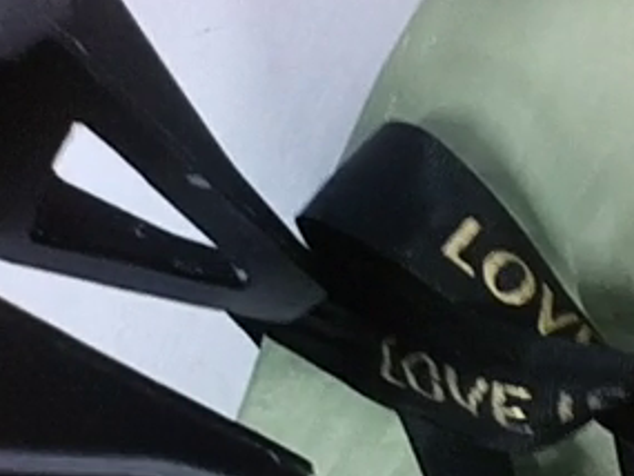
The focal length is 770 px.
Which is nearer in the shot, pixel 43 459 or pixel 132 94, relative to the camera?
pixel 43 459

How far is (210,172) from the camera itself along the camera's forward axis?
0.441 ft

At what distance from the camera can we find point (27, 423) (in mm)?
89

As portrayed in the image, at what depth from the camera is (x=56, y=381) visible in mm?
93

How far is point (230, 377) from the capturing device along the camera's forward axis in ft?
0.752

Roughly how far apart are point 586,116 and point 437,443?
0.072m

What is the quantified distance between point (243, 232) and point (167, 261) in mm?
22

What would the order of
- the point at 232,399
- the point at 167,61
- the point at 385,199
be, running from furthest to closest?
the point at 167,61 → the point at 232,399 → the point at 385,199

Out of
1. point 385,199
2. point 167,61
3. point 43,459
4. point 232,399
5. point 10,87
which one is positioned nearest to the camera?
point 43,459

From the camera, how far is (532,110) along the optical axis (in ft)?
0.481

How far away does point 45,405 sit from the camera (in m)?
0.091

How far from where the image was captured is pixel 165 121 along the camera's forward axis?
5.05 inches

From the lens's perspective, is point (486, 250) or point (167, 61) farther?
point (167, 61)

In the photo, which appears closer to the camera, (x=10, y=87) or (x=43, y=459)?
(x=43, y=459)

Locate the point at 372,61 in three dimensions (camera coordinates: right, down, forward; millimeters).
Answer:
(15, -51, 218)

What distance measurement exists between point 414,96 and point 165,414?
9.5 cm

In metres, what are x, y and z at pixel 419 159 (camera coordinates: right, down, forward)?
(0.019, -0.015, 0.144)

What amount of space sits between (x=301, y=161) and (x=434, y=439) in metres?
0.101

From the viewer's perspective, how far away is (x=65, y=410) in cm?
9.3

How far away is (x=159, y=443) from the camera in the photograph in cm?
10.3

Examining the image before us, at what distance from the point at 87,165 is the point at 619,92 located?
0.198m

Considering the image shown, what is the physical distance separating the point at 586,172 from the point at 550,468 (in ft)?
0.193

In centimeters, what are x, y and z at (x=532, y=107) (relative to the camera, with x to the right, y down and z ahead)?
(4.2, -2.6, 14.7)
